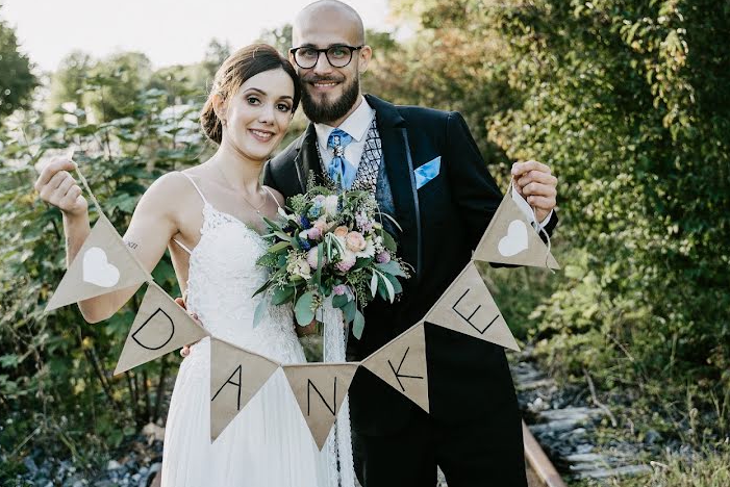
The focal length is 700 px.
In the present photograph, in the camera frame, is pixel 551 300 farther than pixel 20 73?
No

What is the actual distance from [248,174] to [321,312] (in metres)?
0.67

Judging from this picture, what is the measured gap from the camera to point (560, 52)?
20.1 feet

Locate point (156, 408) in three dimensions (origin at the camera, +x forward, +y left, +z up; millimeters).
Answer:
(5735, 1693, -1340)

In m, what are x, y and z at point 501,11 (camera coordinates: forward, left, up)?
(6.07, -1.18, 2.01)

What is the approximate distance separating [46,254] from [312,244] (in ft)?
11.4

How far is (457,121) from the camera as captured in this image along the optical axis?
311 cm

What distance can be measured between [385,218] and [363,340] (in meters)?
0.55

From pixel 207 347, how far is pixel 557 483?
8.00 feet

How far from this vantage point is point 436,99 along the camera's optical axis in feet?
46.5

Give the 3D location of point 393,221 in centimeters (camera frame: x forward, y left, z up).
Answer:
(288, -11, 9)

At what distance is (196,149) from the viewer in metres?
5.45

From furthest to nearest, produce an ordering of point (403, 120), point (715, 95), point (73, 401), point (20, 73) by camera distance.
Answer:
1. point (20, 73)
2. point (73, 401)
3. point (715, 95)
4. point (403, 120)

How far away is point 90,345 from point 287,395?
11.2 ft

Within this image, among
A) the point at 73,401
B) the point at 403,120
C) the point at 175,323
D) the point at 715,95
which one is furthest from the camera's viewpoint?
the point at 73,401

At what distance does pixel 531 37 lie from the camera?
6165 millimetres

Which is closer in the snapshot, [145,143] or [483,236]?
[483,236]

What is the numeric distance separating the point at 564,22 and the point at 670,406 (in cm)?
322

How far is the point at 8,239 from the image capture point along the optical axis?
5788mm

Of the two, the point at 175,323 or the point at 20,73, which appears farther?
the point at 20,73

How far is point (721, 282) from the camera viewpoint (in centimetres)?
583

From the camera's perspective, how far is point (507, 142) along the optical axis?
24.2 feet

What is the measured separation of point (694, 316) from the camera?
6144 mm
